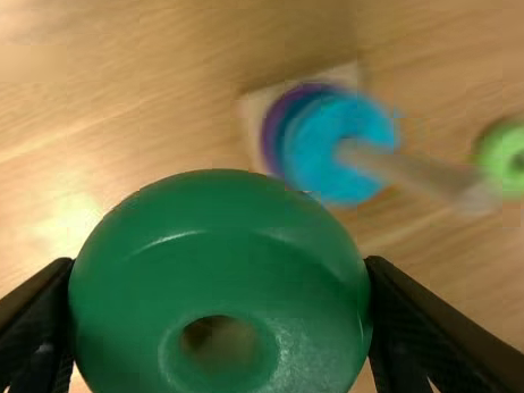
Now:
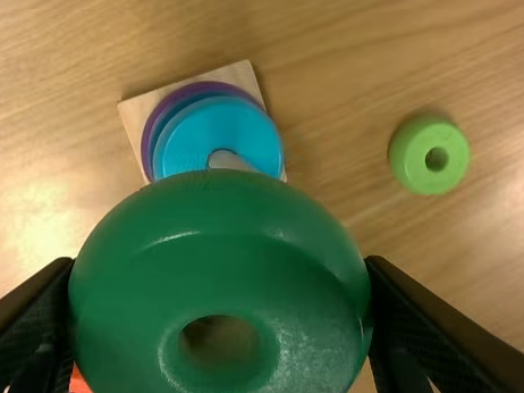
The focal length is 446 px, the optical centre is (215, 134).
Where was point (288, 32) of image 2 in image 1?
[389, 38]
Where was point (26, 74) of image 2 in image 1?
[157, 67]
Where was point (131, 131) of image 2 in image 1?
[248, 125]
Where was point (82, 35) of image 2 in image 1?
[207, 35]
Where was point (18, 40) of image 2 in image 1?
[153, 37]
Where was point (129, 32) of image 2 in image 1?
[248, 33]
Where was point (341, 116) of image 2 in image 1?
[434, 117]
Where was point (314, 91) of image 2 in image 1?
[410, 93]
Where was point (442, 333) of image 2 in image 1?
on the gripper
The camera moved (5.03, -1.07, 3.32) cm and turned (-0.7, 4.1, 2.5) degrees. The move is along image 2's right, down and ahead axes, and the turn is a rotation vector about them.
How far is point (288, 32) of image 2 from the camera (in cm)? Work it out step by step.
Same point in image 1: (389, 38)
Lens distortion: small
With the camera's turn undone = (389, 38) rotated by (0.7, -4.1, -2.5) degrees = (349, 28)
Disparity in x = 349 - 288 = 61 px
Pixels from centre = 349 - 215 = 134 px
Depth = (focal length × move right - pixels from centre × move ahead) / disparity = (446 × 5.03 - 134 × 3.32) / 61 = (2243.38 - 444.88) / 61 = 1798.5 / 61 = 29.5 cm
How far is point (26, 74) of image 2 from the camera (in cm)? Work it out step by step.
Same point in image 1: (157, 67)
Lens distortion: small
With the camera's turn undone = (157, 67) rotated by (0.7, -4.1, -2.5) degrees = (121, 64)
Disparity in x = 121 - 26 = 95 px
Pixels from centre = 121 - 215 = -94 px
Depth = (focal length × move right - pixels from centre × move ahead) / disparity = (446 × 5.03 - (-94) × 3.32) / 95 = (2243.38 - (-312.08)) / 95 = 2555.46 / 95 = 26.9 cm
